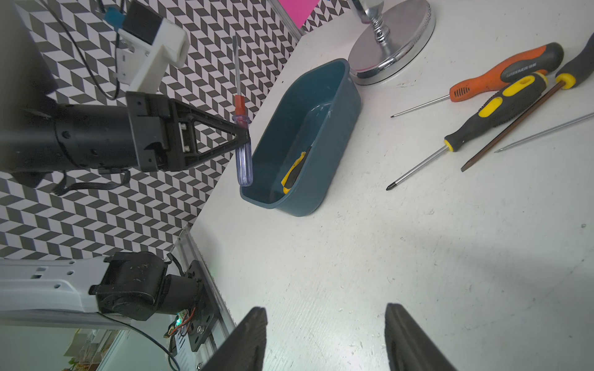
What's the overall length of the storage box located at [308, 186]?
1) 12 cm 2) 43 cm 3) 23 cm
3)
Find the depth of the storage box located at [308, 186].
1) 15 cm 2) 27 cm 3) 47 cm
2)
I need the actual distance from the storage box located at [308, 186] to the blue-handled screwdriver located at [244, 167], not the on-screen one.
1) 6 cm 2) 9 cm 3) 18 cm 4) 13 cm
2)
